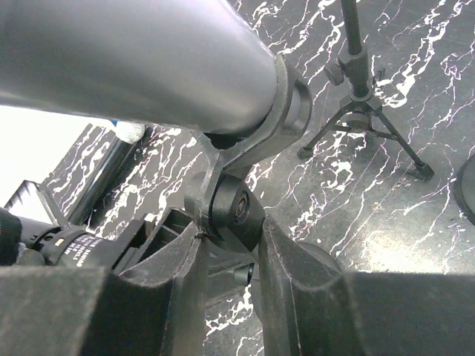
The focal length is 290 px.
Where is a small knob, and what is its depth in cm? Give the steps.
Location: (334, 72)
Edge pixels: (329, 63), (339, 84)
Size in the image = sqrt((339 - 329)^2 + (84 - 63)^2) = 23 px
True size: about 2.0 cm
Depth = focal length * true size / size in the image = 290 * 2.0 / 23 = 25.2 cm
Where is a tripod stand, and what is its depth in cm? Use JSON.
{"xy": [361, 103], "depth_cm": 29.7}
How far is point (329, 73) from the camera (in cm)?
25.3
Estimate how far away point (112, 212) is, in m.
0.542
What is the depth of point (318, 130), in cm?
41.4
